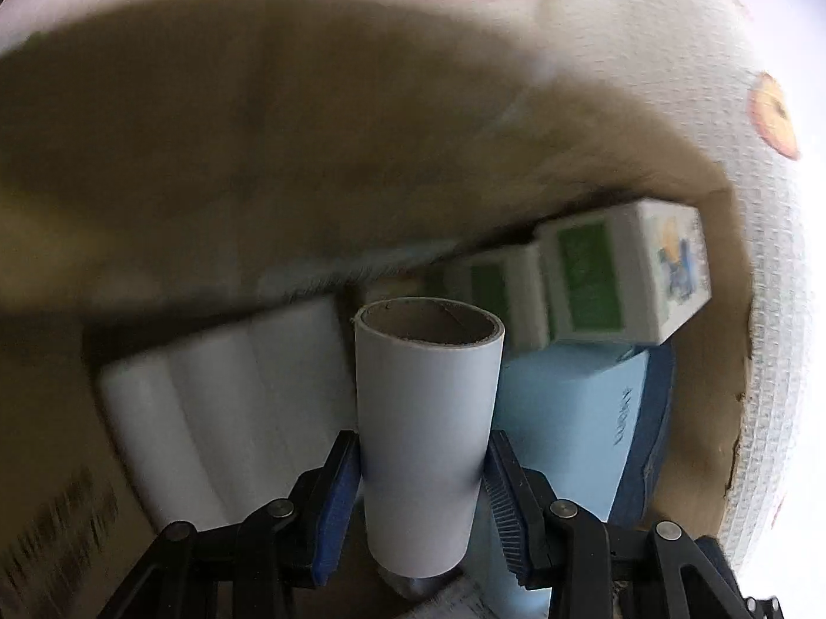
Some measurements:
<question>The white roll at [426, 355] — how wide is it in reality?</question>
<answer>3.7cm.</answer>
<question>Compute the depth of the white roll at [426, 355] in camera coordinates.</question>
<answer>8.3cm.</answer>
